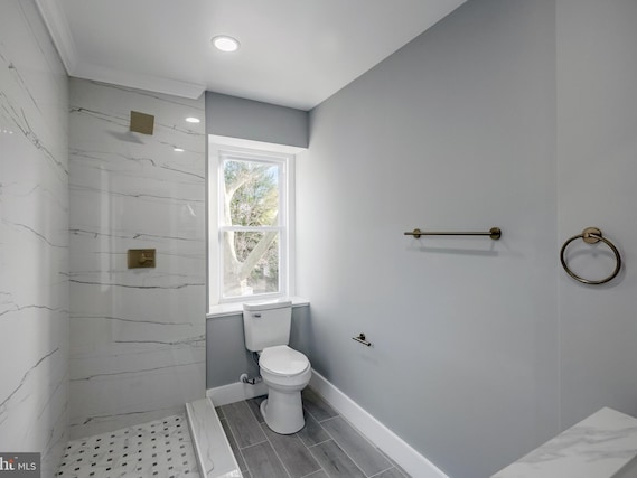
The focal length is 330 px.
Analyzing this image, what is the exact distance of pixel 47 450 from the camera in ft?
5.38

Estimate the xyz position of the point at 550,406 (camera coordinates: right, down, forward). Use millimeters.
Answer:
(869, 629, 1242)

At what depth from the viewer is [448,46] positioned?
1633 millimetres

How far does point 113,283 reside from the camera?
224cm

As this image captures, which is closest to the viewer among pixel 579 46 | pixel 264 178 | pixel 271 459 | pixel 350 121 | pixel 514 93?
pixel 579 46

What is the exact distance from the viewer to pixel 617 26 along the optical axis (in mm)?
1033

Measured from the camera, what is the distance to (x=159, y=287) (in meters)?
2.37

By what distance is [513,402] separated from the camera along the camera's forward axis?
1.37 meters

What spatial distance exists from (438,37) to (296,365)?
2122 millimetres

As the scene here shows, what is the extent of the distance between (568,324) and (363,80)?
1809 mm

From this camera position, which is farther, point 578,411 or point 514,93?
point 514,93

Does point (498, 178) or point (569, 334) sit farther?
point (498, 178)

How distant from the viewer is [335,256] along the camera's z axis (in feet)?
8.37

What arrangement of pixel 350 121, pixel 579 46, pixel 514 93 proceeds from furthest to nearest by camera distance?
pixel 350 121, pixel 514 93, pixel 579 46

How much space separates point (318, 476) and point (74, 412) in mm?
1603

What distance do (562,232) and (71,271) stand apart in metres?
2.62

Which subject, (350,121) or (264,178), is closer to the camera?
(350,121)

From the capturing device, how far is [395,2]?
155 cm

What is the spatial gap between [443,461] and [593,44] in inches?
73.7

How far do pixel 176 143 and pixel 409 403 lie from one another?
7.55 feet

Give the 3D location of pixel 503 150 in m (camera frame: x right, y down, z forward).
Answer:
(0.78, -0.37, 1.40)

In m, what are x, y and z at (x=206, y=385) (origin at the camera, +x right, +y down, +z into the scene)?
(-0.85, 1.12, 2.55)

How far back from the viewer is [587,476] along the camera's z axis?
28.5 inches
